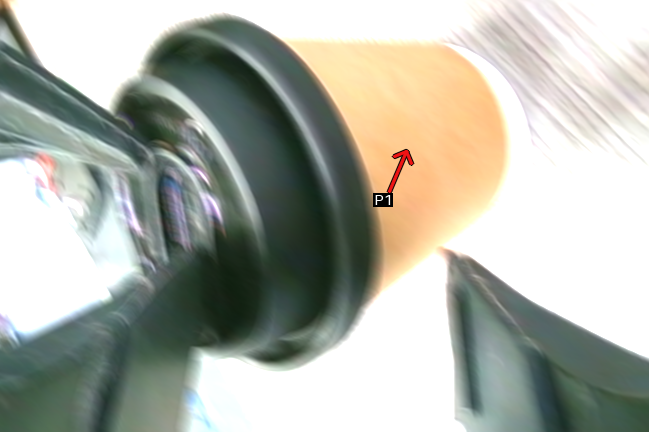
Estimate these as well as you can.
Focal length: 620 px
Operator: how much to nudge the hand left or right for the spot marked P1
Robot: Right: 1.9 centimeters.
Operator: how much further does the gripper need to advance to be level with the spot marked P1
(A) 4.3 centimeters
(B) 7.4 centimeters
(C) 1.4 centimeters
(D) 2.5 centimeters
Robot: C
